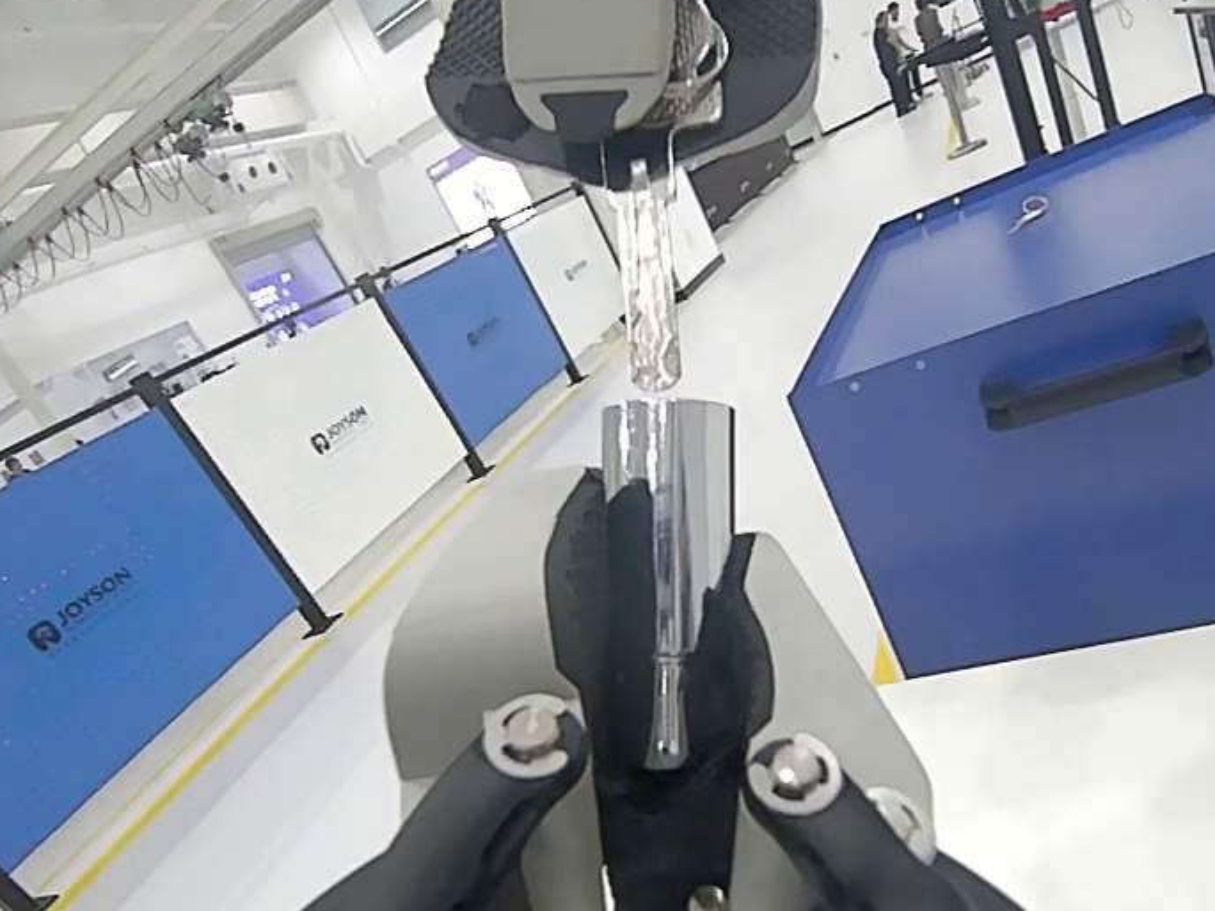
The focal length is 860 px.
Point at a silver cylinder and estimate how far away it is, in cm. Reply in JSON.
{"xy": [672, 446], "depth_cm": 12.1}
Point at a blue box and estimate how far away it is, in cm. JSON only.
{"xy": [1176, 402], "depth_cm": 55.3}
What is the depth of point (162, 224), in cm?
592.8
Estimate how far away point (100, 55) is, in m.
5.463
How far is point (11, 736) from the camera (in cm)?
248.2
